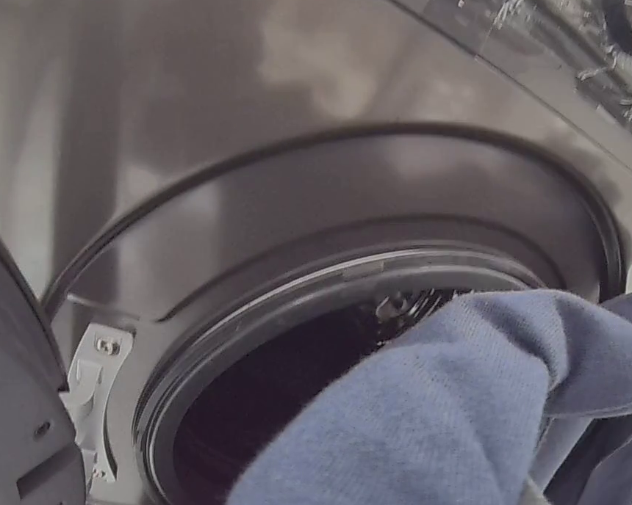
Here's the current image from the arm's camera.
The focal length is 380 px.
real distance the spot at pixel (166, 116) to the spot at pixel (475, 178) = 14.5 centimeters
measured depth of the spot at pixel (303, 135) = 14.6 centimeters
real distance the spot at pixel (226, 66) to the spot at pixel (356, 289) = 11.7 centimeters
